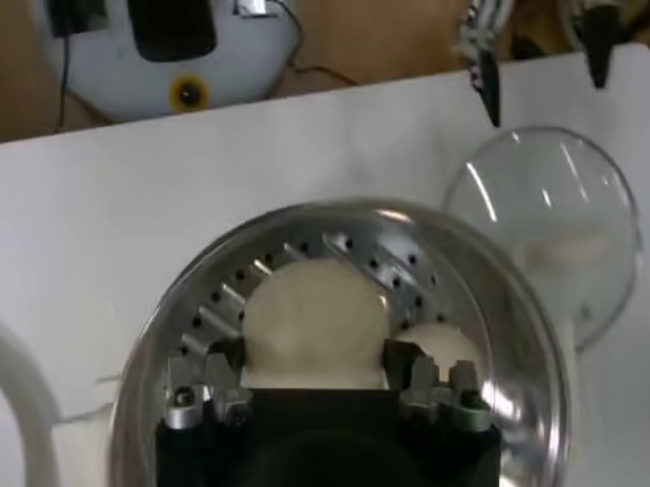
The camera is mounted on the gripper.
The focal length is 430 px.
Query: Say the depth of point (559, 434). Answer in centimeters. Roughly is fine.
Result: It's roughly 30 centimeters from the lens.
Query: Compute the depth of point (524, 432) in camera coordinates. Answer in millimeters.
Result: 328 millimeters from the camera.
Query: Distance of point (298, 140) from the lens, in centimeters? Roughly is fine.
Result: About 47 centimeters.
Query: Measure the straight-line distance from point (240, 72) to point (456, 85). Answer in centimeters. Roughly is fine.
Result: About 57 centimeters apart.
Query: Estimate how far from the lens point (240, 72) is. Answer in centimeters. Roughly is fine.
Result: I'd say 94 centimeters.
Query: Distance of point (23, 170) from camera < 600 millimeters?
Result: Yes.
